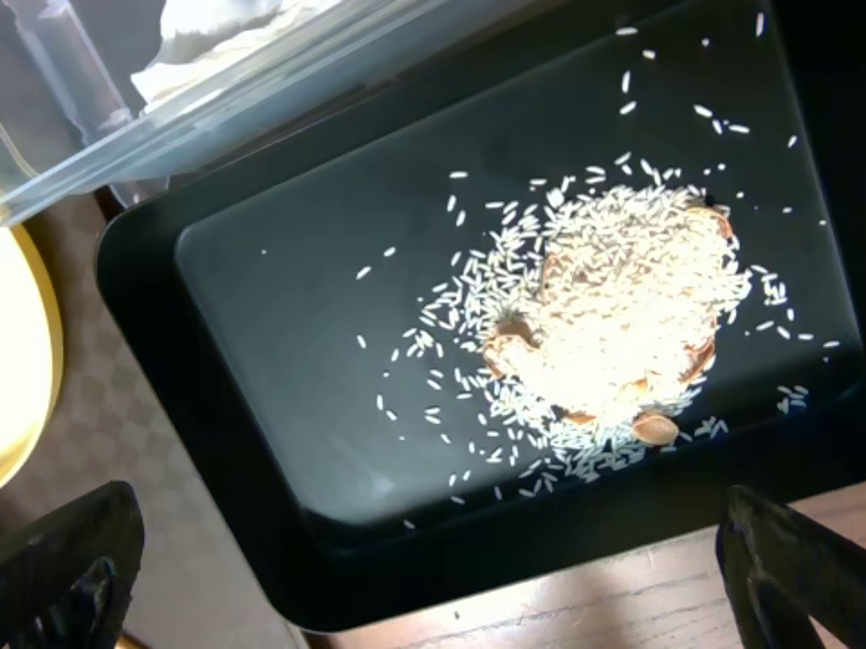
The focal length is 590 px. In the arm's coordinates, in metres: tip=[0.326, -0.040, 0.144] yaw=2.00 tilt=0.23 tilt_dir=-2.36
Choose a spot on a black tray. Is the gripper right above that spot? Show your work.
Black tray: at (233, 258)
Where the gripper would land: (453, 327)
Offset right in the image ≈ -0.093 m
Offset up in the image ≈ 0.027 m
Image right, in the arm's axes = (cos(yaw), sin(yaw)) = (cos(2.00), sin(2.00)) = (-0.416, 0.909)
Image up, in the arm's axes = (-sin(yaw), cos(yaw)) = (-0.909, -0.416)
Move = offset right × image right + offset up × image up = -0.093 × (-0.416, 0.909) + 0.027 × (-0.909, -0.416) = (0.014, -0.096) m
Target = tip + move = (0.326, -0.040) + (0.014, -0.096) = (0.340, -0.136) m
Distance to move = √(0.014² + (-0.096)²) = 0.097 m
Lined up (within 0.02 m)? 0.097 ≥ 0.02, so no
